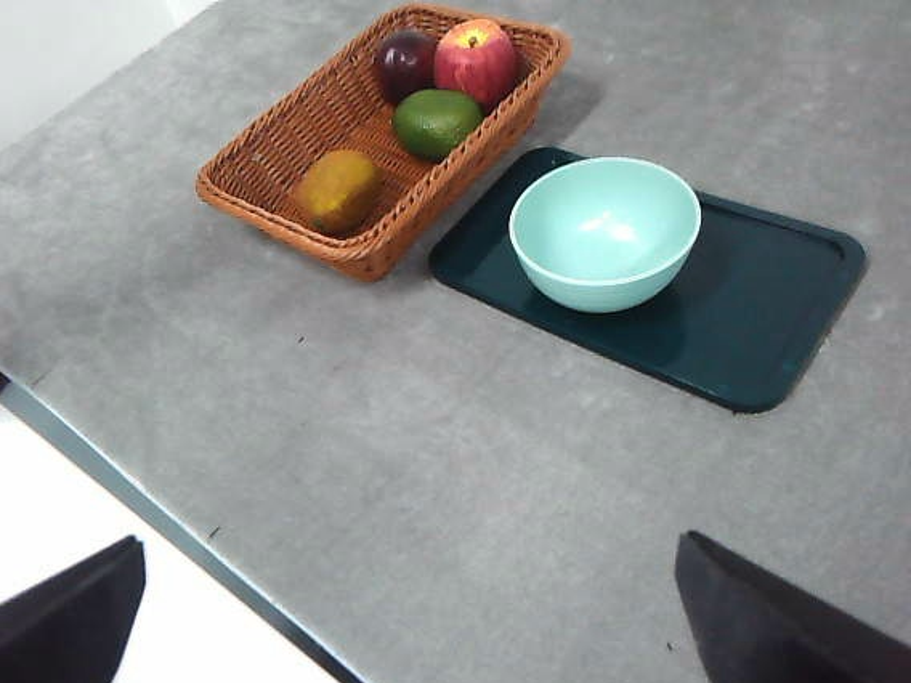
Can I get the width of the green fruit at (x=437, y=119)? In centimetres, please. 6.2 cm.
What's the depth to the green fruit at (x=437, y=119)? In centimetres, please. 56.8 cm.
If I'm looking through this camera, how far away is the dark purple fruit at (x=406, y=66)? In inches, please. 24.0 in.
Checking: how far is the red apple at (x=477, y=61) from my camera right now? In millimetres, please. 579 mm.
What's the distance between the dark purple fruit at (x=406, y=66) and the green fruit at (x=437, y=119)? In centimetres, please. 7.7 cm.
